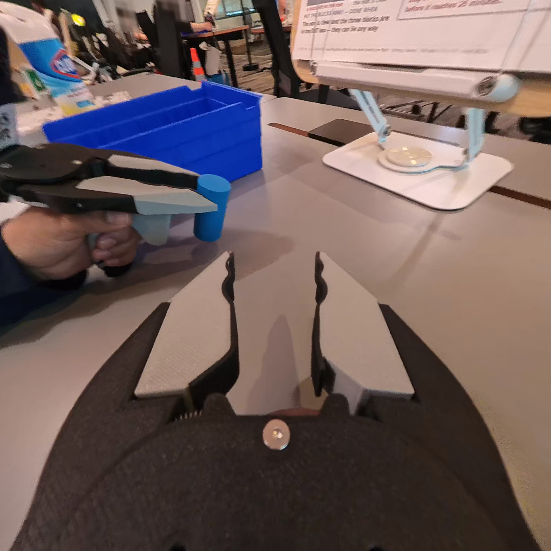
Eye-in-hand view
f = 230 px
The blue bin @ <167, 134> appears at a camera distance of 28.2 cm.
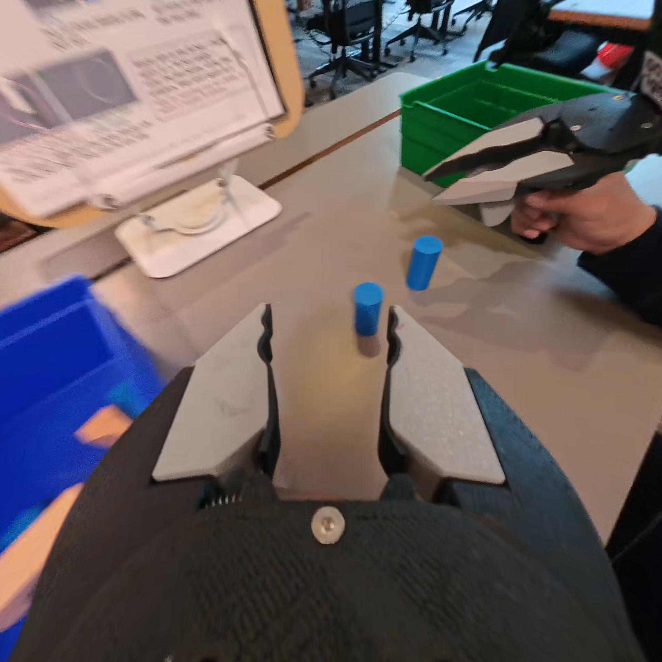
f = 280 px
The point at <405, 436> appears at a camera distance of 7.0 cm.
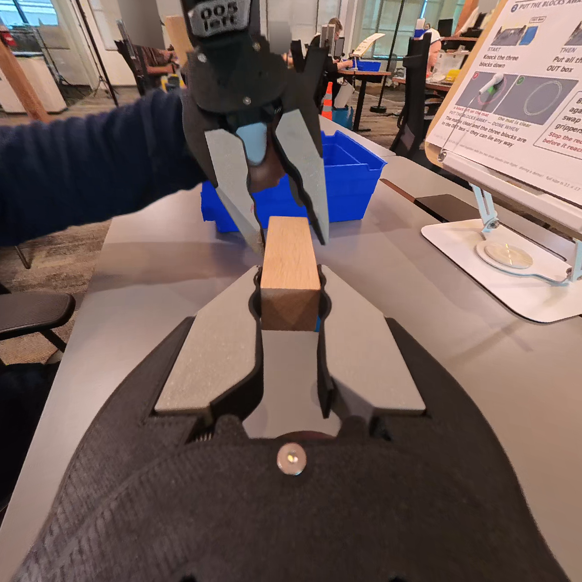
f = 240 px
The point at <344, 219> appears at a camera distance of 45.1 cm.
